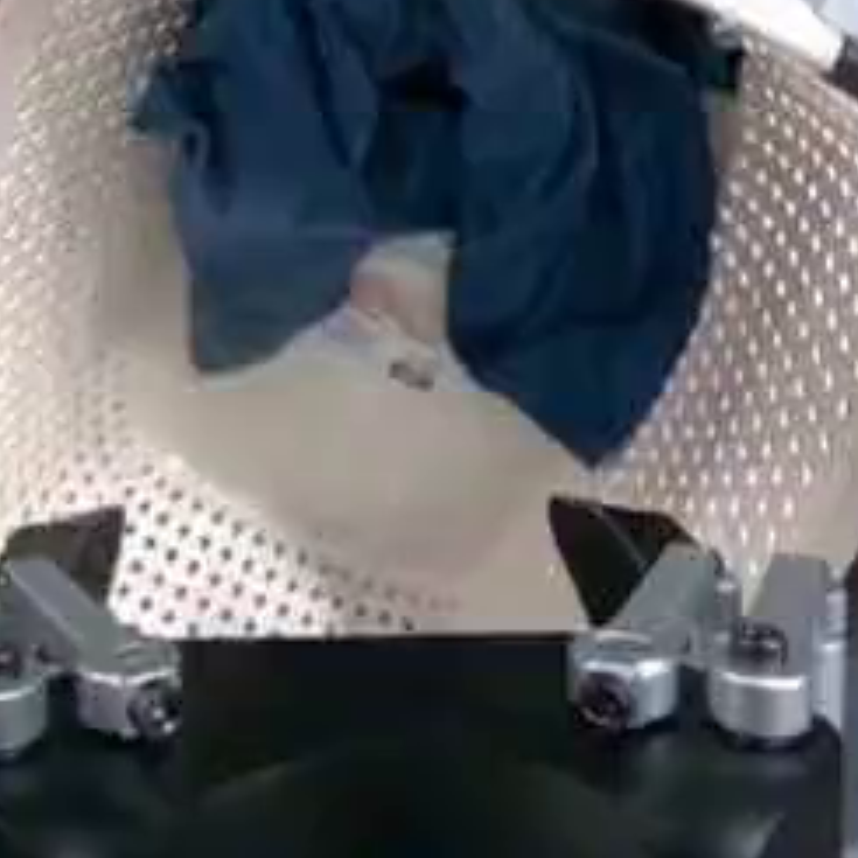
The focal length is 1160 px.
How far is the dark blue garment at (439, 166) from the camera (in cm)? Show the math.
Physical size ≈ 21.5 cm
Edge pixels: (141, 94), (709, 231)
Size in pixels = sqrt((709 - 141)^2 + (231 - 94)^2) = 584 px
Depth = focal length * physical size / size in pixels = 1160 * 21.5 / 584 = 42.7 cm
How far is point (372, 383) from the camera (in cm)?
51.3
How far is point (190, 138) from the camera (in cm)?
40.3
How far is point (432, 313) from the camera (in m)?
0.494
